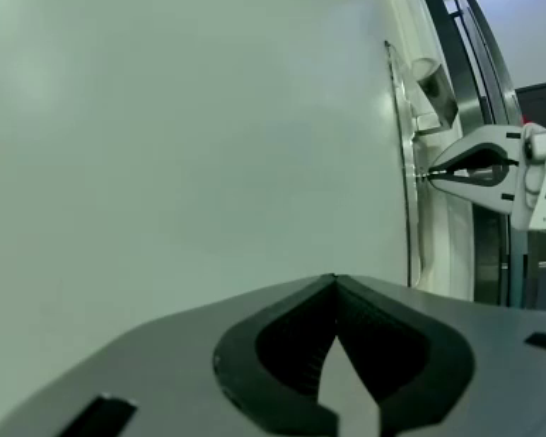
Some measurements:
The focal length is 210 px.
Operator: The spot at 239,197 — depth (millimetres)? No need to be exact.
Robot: From the viewpoint of this photo, the spot at 239,197 is 100mm away.
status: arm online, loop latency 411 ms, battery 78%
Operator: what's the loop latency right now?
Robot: The loop latency is 411 ms.
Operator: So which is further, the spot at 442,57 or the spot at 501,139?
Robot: Depth comparison of the spot at 442,57 and the spot at 501,139: the farther is the spot at 442,57.
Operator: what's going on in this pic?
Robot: A gripper with black fingers is in the foreground against a large pale surface, while a second white and black gripper reaches toward a metal strip on the right.
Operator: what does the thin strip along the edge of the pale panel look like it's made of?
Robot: It looks like shiny metal.
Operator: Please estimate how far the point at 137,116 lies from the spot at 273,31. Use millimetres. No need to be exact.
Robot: In the real scene, the point at 137,116 and the spot at 273,31 are separated by 96mm, point to point.
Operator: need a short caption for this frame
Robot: Wrist view of two robot grippers
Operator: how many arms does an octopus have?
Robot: An octopus has eight arms.
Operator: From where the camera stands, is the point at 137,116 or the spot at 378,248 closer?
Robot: Of the point at 137,116 and the spot at 378,248, the camera is closer to the point at 137,116.
